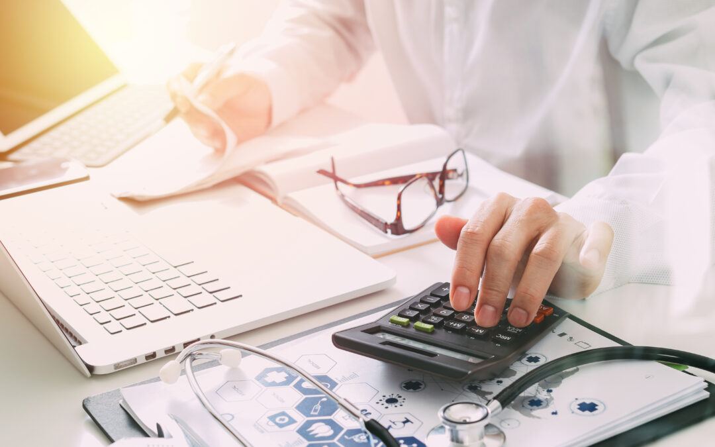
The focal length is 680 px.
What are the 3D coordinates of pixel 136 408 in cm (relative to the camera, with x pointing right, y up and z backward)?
(-13, -10, -39)

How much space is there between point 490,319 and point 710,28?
0.39 m

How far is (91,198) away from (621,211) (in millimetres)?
542

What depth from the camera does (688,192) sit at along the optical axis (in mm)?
570

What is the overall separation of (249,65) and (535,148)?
15.6 inches

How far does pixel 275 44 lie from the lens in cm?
100

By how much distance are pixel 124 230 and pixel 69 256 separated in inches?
2.8

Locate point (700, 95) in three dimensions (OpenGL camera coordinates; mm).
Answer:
(320, 119, -638)

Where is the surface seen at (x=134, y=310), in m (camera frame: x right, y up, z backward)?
(-0.16, -0.06, -0.50)

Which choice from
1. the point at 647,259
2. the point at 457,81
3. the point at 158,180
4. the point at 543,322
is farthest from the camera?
the point at 457,81

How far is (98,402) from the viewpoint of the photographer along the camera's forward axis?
1.32 ft

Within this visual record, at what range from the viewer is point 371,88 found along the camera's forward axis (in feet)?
3.79

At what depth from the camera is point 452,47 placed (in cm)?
94

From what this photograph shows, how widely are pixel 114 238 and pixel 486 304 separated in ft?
1.21

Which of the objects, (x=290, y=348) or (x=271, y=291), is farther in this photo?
(x=271, y=291)

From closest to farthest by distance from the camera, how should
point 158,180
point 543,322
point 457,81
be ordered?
point 543,322 → point 158,180 → point 457,81

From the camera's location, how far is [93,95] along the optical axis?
3.30ft

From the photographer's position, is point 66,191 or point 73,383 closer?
point 73,383

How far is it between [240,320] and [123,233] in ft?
0.74

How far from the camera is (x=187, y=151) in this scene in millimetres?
858

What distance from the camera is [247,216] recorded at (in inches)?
27.0

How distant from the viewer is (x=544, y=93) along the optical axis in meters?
0.85
